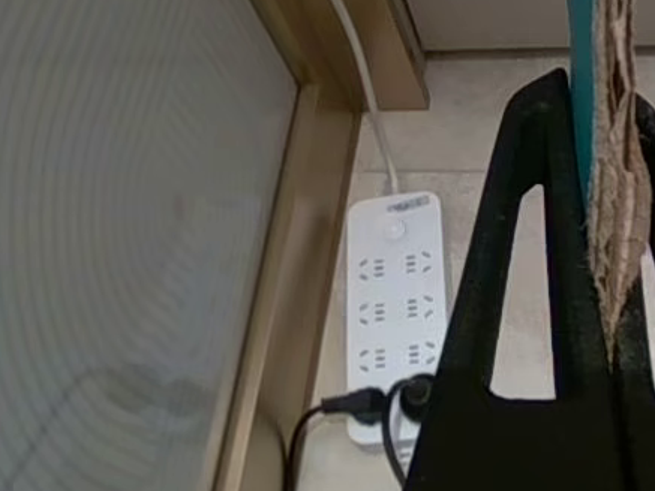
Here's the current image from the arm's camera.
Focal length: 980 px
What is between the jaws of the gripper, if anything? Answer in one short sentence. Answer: A ragged, layered, light-brown piece of material and a teal strip are between the jaws.
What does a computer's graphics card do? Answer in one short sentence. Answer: It produces the images that are shown on the screen.
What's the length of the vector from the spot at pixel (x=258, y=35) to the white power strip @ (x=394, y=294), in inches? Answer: 9.7
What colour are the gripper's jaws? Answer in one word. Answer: Black
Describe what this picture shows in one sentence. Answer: A power strip with cables plugged into it lies on a tiled floor beside a framed panel, with part of a gripper on the right.
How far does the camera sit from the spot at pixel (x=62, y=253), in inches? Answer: 22.1
